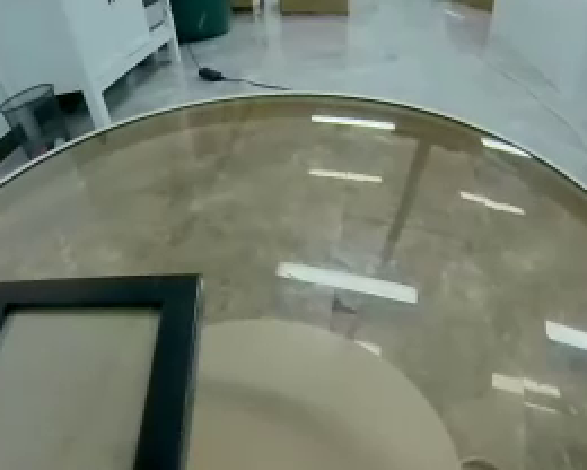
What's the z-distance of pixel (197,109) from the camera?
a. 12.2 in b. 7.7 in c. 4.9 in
a
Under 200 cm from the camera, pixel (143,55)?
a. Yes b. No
a
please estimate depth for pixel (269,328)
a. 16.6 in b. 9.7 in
a
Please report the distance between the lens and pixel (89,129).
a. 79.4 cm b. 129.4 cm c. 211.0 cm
b
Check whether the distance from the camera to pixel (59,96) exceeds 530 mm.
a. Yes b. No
a
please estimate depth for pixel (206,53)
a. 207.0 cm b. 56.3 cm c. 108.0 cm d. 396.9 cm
a
